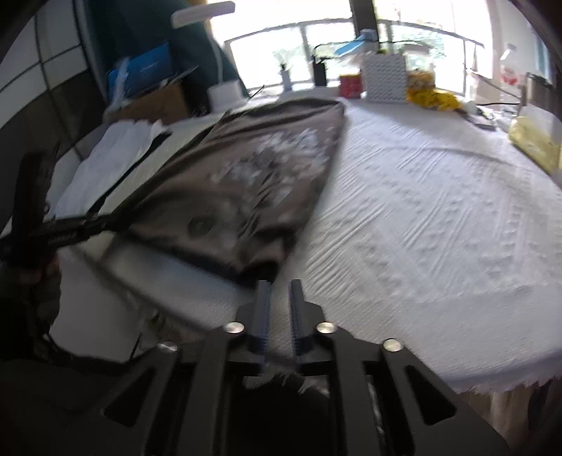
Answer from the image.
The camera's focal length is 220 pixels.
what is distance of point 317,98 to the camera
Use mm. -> Approximately 346 mm.
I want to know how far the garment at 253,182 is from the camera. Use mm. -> Approximately 212 mm.
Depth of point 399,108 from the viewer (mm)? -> Approximately 330 mm.
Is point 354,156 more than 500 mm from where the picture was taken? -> No.
